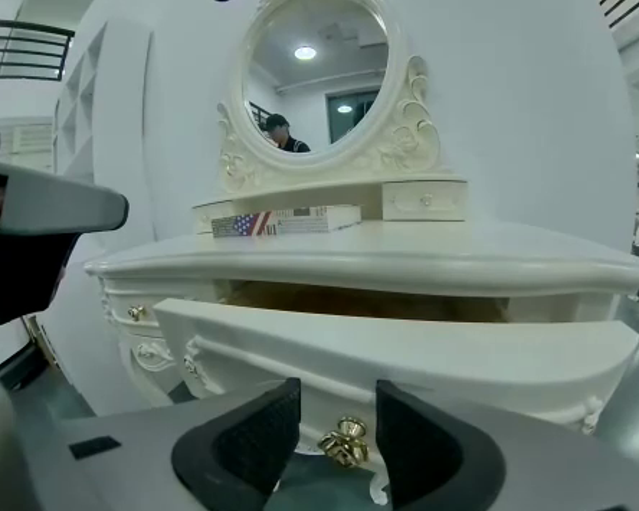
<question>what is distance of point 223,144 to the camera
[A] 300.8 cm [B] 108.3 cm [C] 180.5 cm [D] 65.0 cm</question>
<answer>D</answer>
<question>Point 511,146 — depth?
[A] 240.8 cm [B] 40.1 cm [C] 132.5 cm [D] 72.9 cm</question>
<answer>B</answer>
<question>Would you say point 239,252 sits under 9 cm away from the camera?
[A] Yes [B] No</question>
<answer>B</answer>
